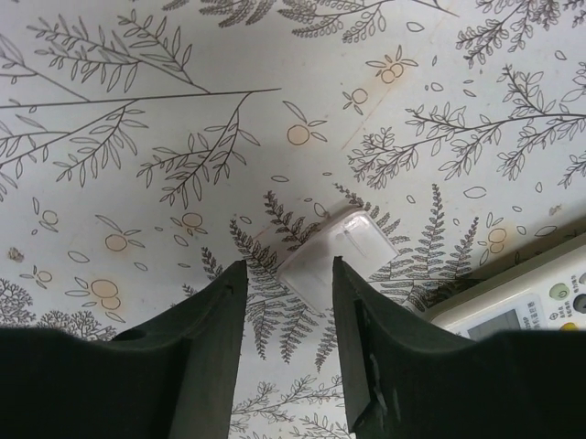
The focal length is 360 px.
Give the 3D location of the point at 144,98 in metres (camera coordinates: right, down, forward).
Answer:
(-0.054, -0.045, 0.130)

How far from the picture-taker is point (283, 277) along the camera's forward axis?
0.17 meters

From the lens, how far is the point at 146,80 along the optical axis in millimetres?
127

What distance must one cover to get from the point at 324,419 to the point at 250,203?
13.7 cm

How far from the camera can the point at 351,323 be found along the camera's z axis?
9.7 centimetres

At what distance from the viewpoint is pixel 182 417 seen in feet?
0.22

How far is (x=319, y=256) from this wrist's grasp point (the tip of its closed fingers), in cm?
1.9

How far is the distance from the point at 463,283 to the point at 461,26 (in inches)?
4.50

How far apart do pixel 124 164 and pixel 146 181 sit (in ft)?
0.03

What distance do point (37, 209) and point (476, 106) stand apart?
18.0 cm

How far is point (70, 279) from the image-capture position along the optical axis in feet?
0.51

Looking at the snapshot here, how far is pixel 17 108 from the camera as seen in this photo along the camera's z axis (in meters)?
0.13

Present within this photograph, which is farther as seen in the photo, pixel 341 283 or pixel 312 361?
pixel 312 361

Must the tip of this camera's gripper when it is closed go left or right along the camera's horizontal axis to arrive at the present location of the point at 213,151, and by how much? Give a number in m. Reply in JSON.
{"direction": "left", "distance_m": 0.029}

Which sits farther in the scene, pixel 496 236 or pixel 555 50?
pixel 496 236

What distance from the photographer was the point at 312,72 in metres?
0.13

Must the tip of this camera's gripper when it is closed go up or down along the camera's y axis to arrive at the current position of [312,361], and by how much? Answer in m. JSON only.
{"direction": "down", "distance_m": 0.053}

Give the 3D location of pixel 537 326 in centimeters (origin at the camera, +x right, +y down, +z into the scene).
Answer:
(11.1, 4.7, 16.3)

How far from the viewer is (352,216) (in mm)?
156

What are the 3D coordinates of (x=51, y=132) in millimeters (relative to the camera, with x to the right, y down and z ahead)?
(-89, -34, 131)

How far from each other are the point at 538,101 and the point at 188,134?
14.1 centimetres

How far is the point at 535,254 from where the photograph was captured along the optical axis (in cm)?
17.4

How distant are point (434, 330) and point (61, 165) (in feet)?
0.46

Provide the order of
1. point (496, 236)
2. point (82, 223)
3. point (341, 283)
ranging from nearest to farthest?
point (341, 283)
point (82, 223)
point (496, 236)

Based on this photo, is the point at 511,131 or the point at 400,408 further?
the point at 511,131

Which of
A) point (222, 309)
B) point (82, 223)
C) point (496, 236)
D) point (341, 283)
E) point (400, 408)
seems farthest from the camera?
point (496, 236)

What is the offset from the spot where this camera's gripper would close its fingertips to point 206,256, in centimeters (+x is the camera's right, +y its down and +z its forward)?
(-3.6, -0.5, 0.8)
